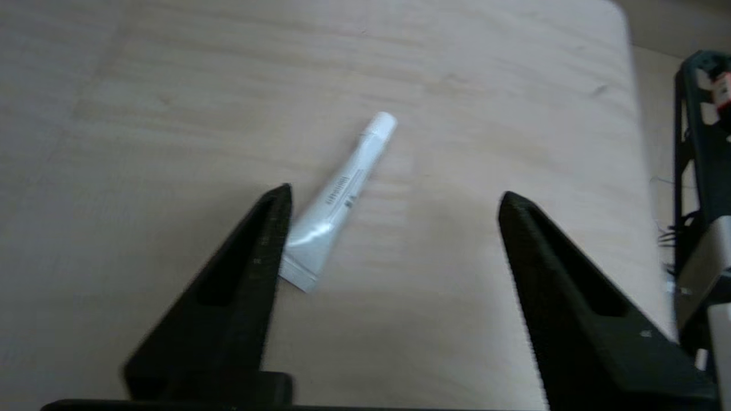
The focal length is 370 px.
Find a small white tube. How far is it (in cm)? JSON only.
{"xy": [316, 229], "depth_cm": 12.7}
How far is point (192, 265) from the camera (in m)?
0.126
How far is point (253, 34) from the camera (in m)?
0.161
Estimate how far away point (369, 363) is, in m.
0.123
